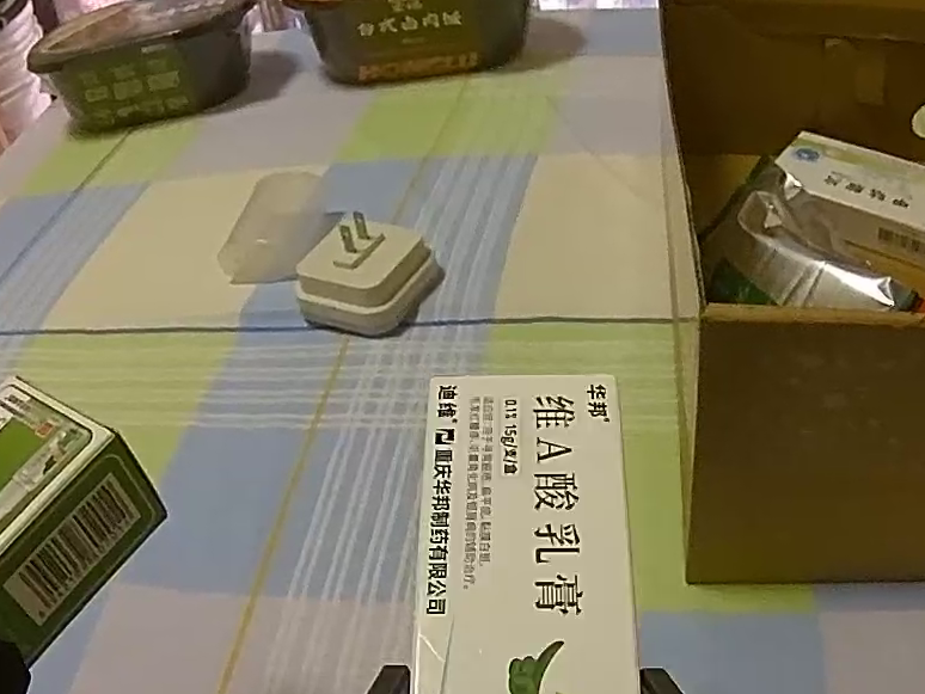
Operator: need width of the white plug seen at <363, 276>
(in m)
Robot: It measures about 0.070 metres.
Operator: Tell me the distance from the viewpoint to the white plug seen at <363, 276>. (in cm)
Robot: Estimated at 44.7 centimetres.
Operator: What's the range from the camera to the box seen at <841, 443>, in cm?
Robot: 27.4 centimetres from the camera.
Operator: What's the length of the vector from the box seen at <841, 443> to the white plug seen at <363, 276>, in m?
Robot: The distance is about 0.268 metres.
